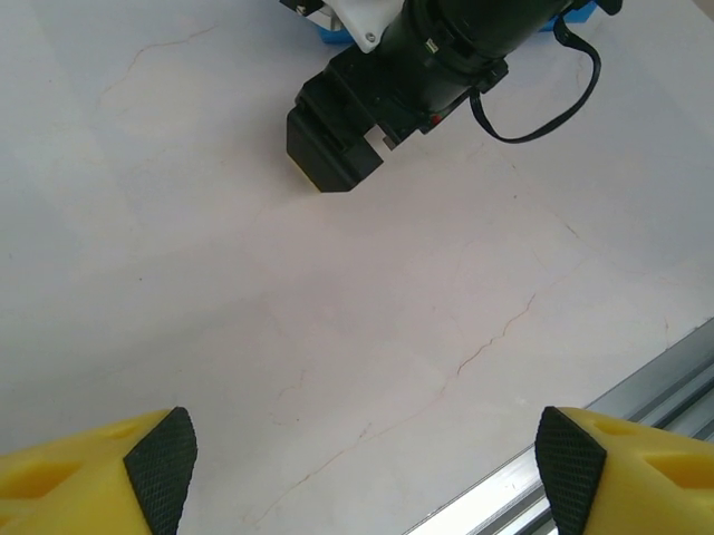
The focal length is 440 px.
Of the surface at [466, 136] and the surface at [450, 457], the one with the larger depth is the surface at [466, 136].
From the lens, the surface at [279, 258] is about 308 millimetres away.
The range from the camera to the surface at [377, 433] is 274 millimetres.
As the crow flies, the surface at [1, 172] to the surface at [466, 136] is 358 millimetres.
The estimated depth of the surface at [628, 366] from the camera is 332 millimetres.
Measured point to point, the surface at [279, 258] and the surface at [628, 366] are 276 millimetres apart.
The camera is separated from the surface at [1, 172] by 292 millimetres.
